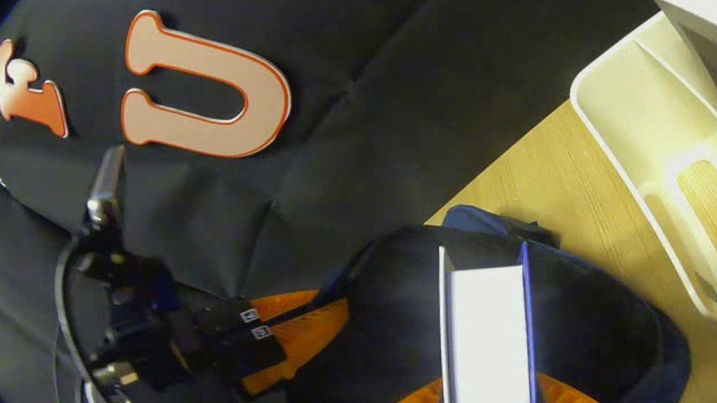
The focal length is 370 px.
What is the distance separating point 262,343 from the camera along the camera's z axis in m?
0.213

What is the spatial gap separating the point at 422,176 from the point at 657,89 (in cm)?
44.8

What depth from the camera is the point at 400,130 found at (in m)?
0.563

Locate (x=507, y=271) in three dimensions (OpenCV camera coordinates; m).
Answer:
(0.056, 0.031, 0.129)

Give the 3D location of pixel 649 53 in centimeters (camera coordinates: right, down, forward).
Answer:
(21.9, -14.5, 20.1)

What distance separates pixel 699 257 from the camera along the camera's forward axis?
23.3 cm

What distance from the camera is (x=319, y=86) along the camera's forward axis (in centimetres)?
49.2

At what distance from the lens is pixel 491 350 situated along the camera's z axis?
116mm

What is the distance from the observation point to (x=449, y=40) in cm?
42.4

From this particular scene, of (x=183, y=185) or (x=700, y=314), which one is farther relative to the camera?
(x=183, y=185)

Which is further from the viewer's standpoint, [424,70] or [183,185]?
[183,185]

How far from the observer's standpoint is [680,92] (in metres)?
0.221

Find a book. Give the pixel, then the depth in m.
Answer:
[487,394], 0.107 m

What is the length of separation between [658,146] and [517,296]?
0.993ft

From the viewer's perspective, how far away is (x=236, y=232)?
29.30 inches

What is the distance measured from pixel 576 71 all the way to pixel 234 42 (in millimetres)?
488

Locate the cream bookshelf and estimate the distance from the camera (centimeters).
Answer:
[689, 179], 26.4 centimeters

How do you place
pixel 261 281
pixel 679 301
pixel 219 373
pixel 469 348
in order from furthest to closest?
pixel 261 281 > pixel 679 301 > pixel 219 373 > pixel 469 348

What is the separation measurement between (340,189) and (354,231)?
0.496 ft
